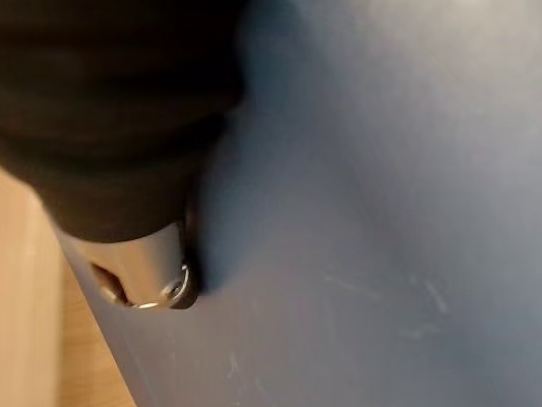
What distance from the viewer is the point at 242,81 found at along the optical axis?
7.9 cm

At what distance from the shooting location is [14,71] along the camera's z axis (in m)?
0.055

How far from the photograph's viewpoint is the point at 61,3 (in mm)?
49

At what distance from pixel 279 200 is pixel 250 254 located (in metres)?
0.019

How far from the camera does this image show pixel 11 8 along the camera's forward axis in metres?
0.049

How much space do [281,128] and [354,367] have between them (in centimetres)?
6.0

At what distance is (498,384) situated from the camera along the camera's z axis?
0.188ft

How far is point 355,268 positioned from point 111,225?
58mm

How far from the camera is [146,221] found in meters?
0.079

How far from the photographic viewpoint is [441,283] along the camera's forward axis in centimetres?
6.1

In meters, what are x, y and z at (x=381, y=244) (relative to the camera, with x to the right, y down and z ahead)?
(0.023, 0.009, 0.066)

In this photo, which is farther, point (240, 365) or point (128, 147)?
point (240, 365)

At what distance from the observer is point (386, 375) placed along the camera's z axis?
2.78 inches

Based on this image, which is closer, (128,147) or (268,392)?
(128,147)

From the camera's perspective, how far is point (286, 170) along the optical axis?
0.251 ft

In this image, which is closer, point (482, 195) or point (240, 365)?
point (482, 195)

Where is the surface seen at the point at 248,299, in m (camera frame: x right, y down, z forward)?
(-0.007, 0.028, 0.092)

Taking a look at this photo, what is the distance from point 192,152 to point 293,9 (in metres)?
0.036

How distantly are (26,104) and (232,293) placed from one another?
0.216 feet

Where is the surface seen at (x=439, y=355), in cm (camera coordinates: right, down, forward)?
(3.4, 3.1, 6.3)

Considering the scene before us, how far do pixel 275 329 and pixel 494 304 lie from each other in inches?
2.09
